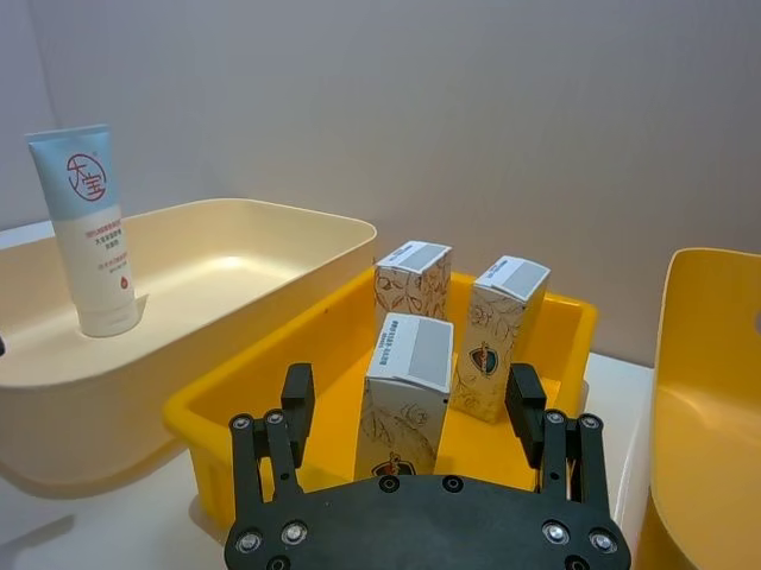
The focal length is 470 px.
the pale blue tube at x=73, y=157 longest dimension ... 174 mm
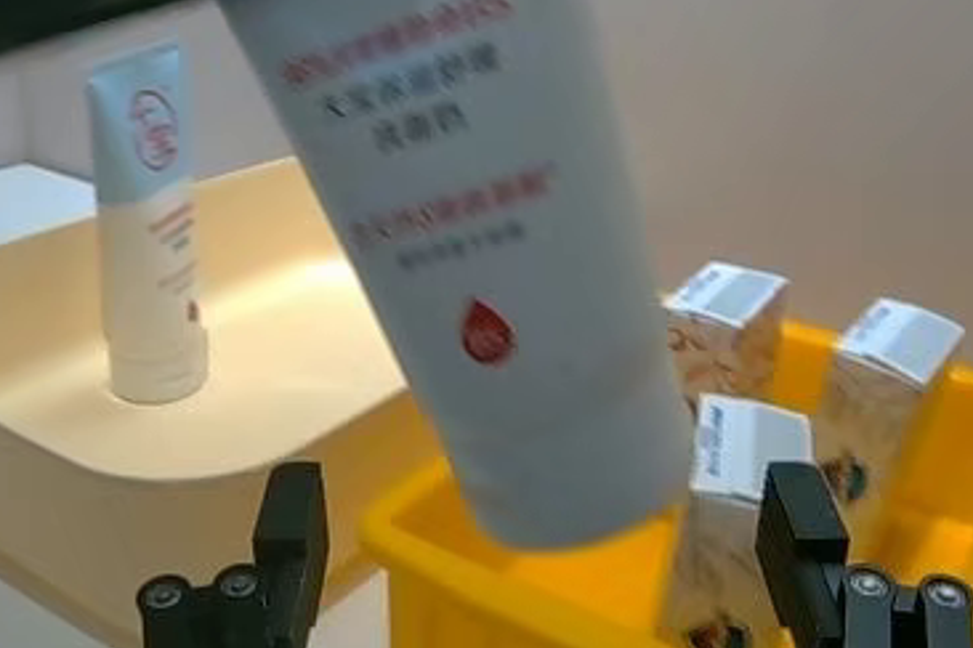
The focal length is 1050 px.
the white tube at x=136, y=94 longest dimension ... 174 mm
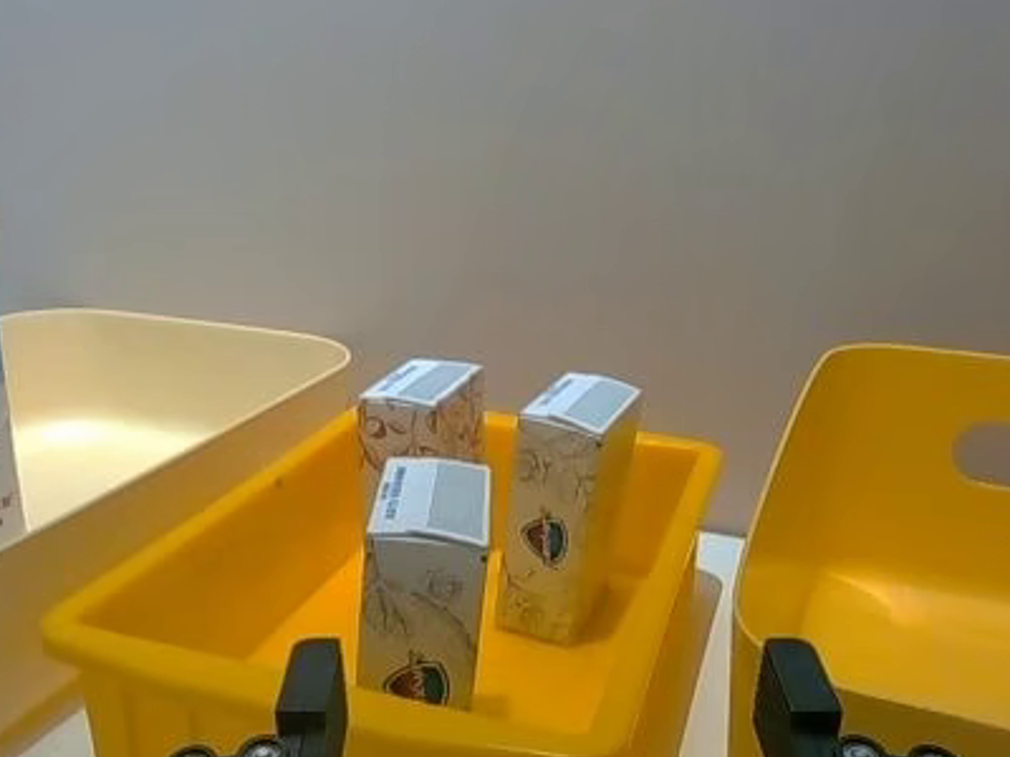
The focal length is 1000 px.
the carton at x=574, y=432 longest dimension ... 112 mm
